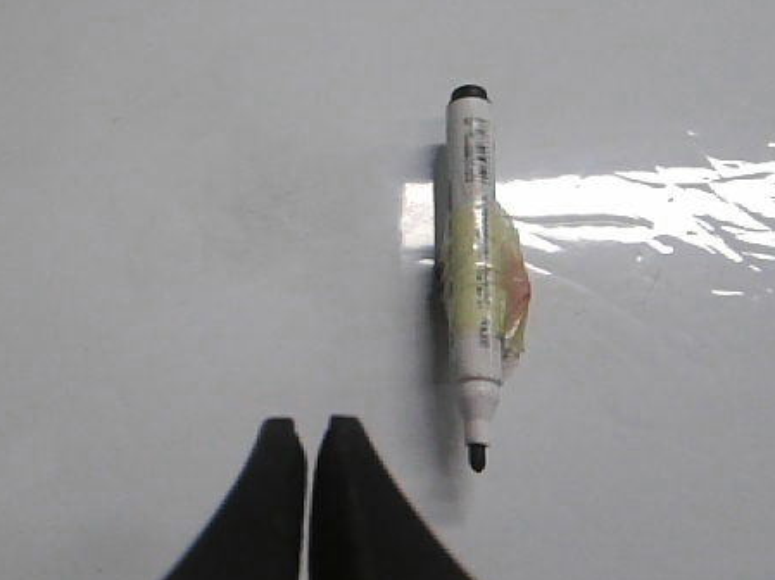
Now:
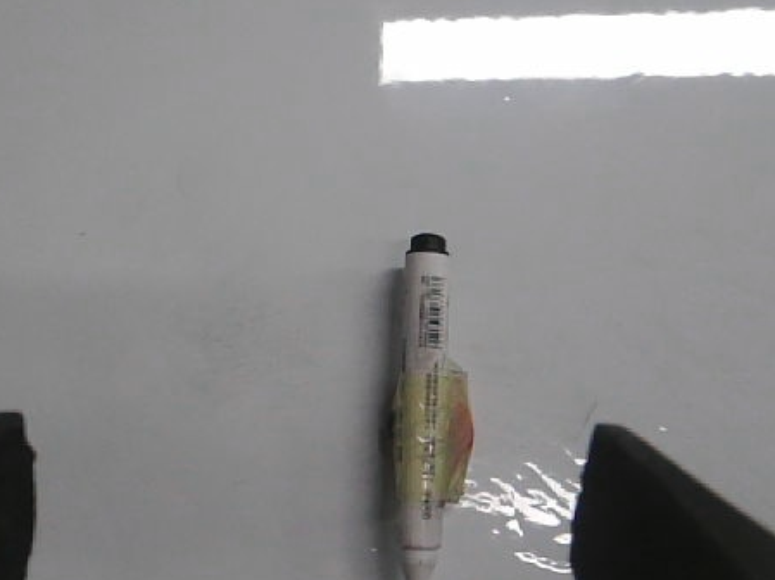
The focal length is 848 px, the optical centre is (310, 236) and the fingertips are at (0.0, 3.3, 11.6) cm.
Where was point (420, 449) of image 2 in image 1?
[473, 277]
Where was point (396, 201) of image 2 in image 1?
[434, 71]
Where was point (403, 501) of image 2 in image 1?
[456, 335]
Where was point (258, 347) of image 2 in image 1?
[294, 217]
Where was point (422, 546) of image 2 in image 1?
[481, 376]
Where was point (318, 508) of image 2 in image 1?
[363, 373]
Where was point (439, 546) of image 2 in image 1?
[500, 383]
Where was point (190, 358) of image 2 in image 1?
[222, 229]
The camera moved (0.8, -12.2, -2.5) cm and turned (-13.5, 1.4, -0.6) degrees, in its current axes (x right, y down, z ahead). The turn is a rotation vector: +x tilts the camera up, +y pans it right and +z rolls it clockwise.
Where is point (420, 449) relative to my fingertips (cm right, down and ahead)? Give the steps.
Match in image 1: (473, 277)
Lens distortion: small
Corrected for the turn = (473, 277) rotated by (13.5, -1.4, 0.6) degrees = (455, 77)
Shift in y = 77 − 449 = -372 px
Pixels from centre = 77 − 236 = -159 px
Depth = (focal length × move down − pixels from centre × move ahead) ÷ shift = (848 × (-12.2) − (-159) × (-2.5)) ÷ (-372) = (-10345.6 − 397.5) ÷ (-372) = -10743.1 ÷ (-372) = 28.9 cm
Right of the camera = (x − centre x) × depth ÷ focal length = (420 − 310) × 28.9 ÷ 848 = 3.7 cm
Down from the camera = (y − centre y) × depth ÷ focal length = (449 − 236) × 28.9 ÷ 848 = 7.3 cm
Offset = (right, down, depth) − fingertips = (3.7, 7.3, 28.9) − (0.0, 3.3, 11.6) = (3.7, 4.0, 17.3) cm
Would the fingertips close on that exact spot? no
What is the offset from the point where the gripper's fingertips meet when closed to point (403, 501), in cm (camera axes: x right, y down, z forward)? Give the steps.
Match in image 1: (456, 335)
Lens distortion: small
Corrected for the turn = (456, 335) rotated by (13.5, -1.4, 0.6) degrees = (435, 136)
Shift in y = 136 − 501 = -365 px
Pixels from centre = 136 − 236 = -100 px
Depth = (focal length × move down − pixels from centre × move ahead) ÷ shift = (848 × (-12.2) − (-100) × (-2.5)) ÷ (-365) = (-10345.6 − 250) ÷ (-365) = -10595.6 ÷ (-365) = 29.0 cm
Right of the camera = (x − centre x) × depth ÷ focal length = (403 − 310) × 29.0 ÷ 848 = 3.2 cm
Down from the camera = (y − centre y) × depth ÷ focal length = (501 − 236) × 29.0 ÷ 848 = 9.1 cm
Offset = (right, down, depth) − fingertips = (3.2, 9.1, 29.0) − (0.0, 3.3, 11.6) = (3.2, 5.8, 17.4) cm
Would the fingertips close on that exact spot? no
